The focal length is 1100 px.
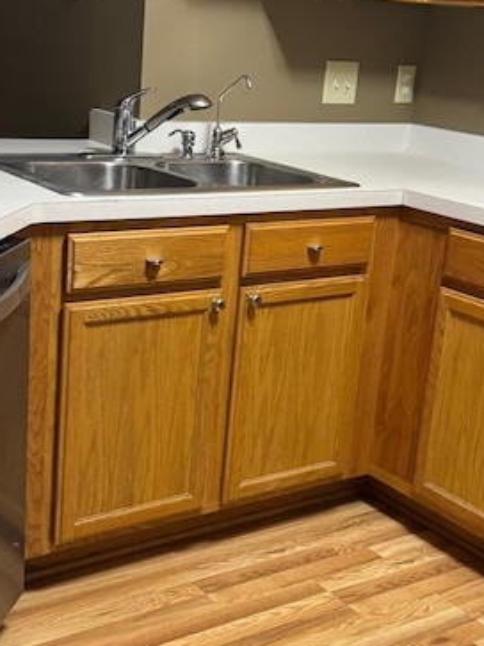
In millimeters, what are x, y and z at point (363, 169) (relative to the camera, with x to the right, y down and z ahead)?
(333, -418, 3003)

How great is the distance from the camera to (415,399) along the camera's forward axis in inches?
111

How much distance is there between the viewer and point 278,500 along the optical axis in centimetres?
290

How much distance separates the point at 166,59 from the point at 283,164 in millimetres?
422

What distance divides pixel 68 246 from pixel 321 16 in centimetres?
139

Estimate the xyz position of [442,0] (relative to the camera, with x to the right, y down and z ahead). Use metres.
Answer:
(0.55, -0.89, 3.04)

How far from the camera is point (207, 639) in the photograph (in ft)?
7.64

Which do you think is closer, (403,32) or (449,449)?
(449,449)

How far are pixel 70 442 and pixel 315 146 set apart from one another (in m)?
1.35

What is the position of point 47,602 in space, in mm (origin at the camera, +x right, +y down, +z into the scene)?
(-433, 622, 2441)

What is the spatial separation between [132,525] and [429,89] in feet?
5.76

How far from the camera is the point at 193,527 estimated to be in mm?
2751

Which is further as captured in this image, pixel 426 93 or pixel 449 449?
pixel 426 93

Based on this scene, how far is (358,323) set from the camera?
278 cm

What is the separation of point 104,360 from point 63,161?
58 cm

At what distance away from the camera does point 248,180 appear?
2.93 meters

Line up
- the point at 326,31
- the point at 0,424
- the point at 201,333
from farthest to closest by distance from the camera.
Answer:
the point at 326,31 > the point at 201,333 > the point at 0,424

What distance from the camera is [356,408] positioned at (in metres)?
2.87

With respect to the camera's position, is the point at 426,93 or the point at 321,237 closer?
the point at 321,237

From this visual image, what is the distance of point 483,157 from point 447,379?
891mm

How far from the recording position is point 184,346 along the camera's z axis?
2.48 m

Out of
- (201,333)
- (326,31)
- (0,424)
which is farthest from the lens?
(326,31)

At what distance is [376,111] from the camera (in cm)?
345
